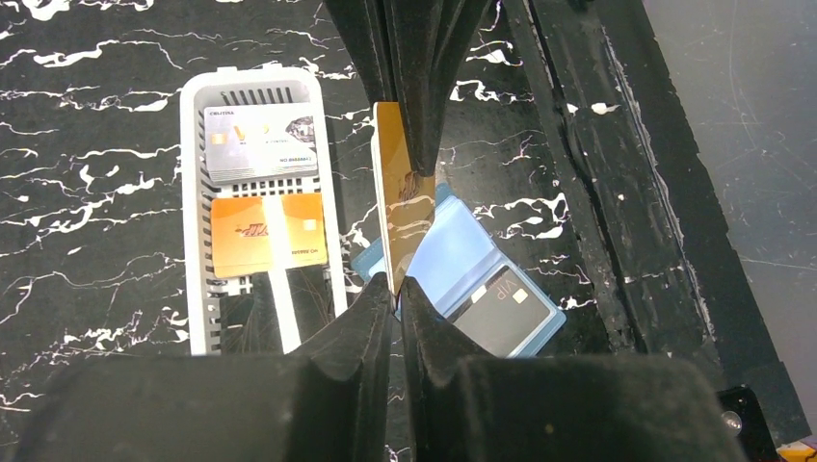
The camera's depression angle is 76 deg.
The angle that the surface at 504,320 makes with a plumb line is 86 deg.
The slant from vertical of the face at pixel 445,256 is 76 deg.
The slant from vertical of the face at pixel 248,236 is 89 deg.
